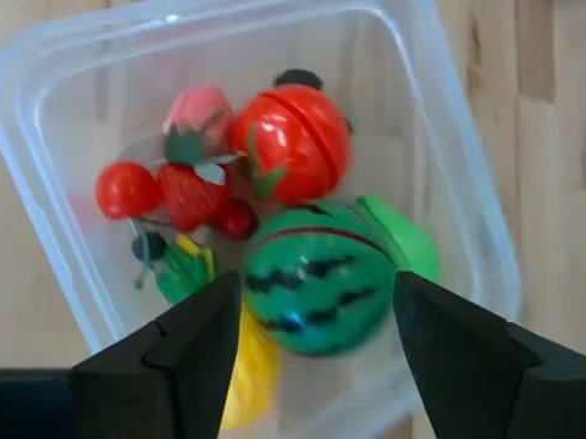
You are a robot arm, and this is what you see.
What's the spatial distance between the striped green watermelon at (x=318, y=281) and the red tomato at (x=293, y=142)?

about 5.8 cm

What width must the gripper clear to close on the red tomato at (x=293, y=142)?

about 5.2 cm

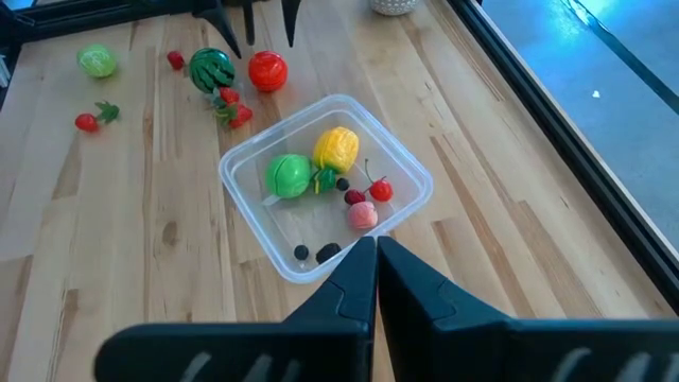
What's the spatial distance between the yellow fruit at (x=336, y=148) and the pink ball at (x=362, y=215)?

about 8.2 cm

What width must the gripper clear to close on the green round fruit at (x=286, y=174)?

about 5.3 cm

